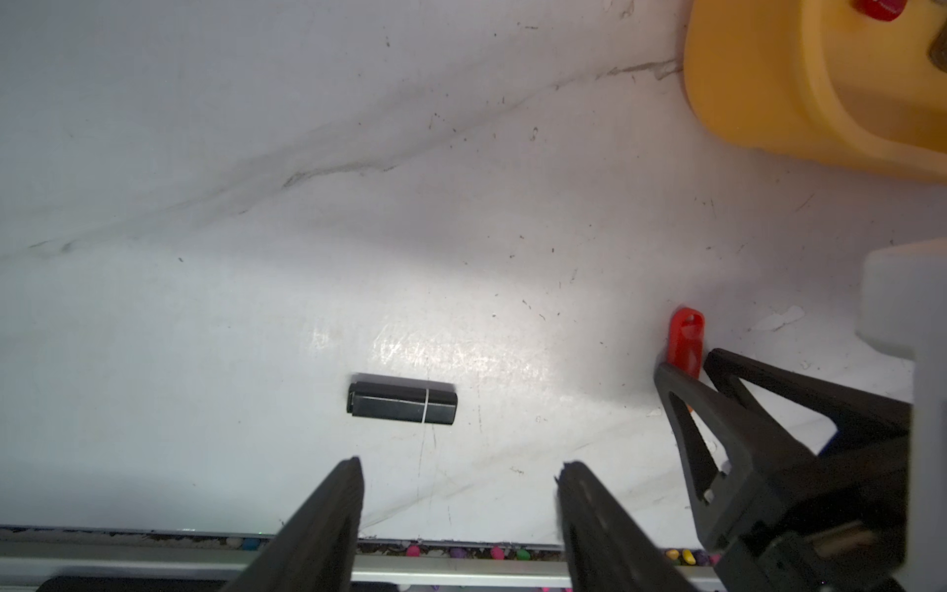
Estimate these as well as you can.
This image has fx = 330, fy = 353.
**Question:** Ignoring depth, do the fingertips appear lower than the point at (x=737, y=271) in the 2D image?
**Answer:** yes

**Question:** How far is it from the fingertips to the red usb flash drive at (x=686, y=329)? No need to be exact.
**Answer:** 16 cm

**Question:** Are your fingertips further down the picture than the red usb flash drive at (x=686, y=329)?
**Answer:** yes

